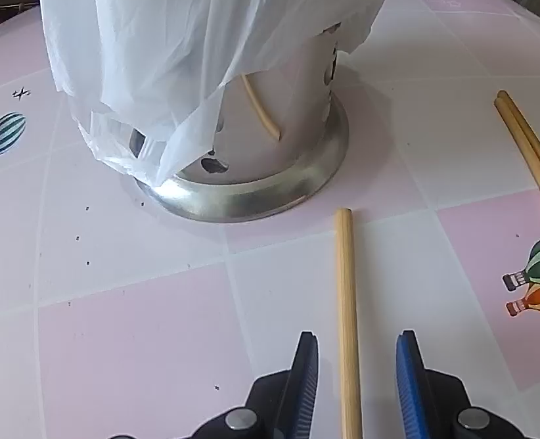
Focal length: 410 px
What is the depth value of the pink checked tablecloth at pixel [93, 321]? [inches] Number only.
6.4
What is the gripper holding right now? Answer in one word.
Nothing
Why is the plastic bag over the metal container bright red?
The plastic bag isn't red; it is a translucent white.
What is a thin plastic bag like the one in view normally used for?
It is normally used for carrying or holding things.
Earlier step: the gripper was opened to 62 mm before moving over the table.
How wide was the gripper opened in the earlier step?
62 mm
camera to the metal utensil holder at pixel [284, 156] distance pls
[inches] Number only.
7.0
